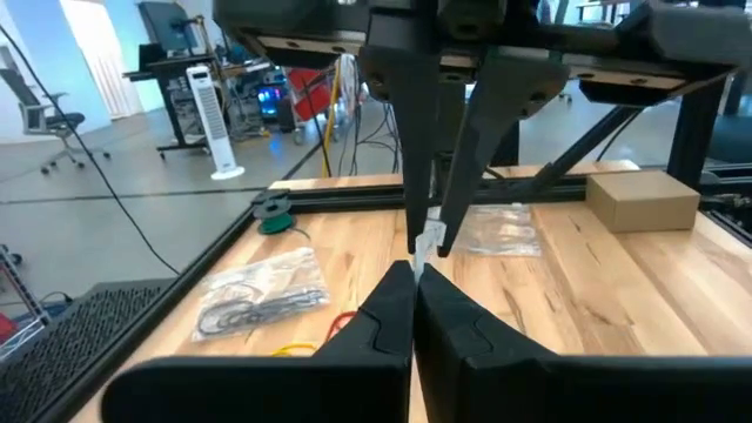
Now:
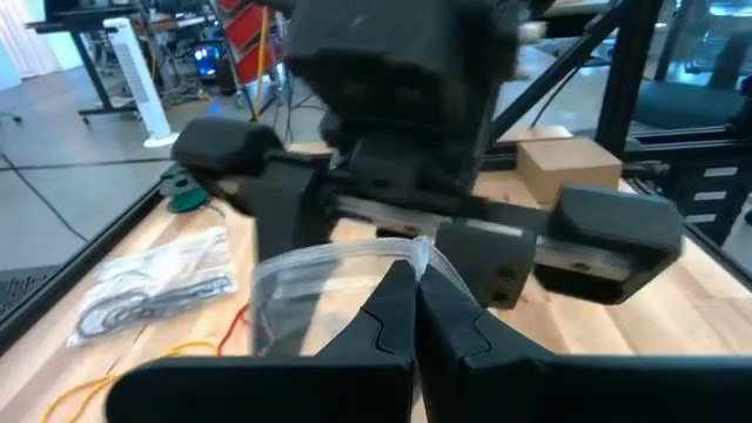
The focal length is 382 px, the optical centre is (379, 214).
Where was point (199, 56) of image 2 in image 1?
[262, 98]
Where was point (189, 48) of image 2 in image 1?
[254, 91]
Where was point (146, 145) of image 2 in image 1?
[213, 177]
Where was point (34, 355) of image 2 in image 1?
[165, 348]
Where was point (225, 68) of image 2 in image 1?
[285, 108]
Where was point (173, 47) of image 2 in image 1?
[240, 90]
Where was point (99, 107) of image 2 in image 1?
[174, 144]
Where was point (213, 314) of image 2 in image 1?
[311, 321]
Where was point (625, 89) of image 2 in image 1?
[699, 123]
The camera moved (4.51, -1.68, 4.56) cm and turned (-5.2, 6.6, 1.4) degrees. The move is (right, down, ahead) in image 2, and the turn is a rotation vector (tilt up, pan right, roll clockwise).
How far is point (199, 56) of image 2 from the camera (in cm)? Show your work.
In image 1: (262, 98)
Lens distortion: small
Without the rotation = (262, 98) rotated by (5.2, -6.6, -1.4) degrees = (203, 56)
Disparity in x = 203 - 199 = 4 px, too small to triangulate
Estimated depth ~ 407.8 cm
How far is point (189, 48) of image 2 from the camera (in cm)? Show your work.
In image 1: (254, 91)
Lens distortion: small
Without the rotation = (254, 91) rotated by (5.2, -6.6, -1.4) degrees = (194, 48)
Disparity in x = 194 - 189 = 5 px, too small to triangulate
Estimated depth ~ 411.2 cm
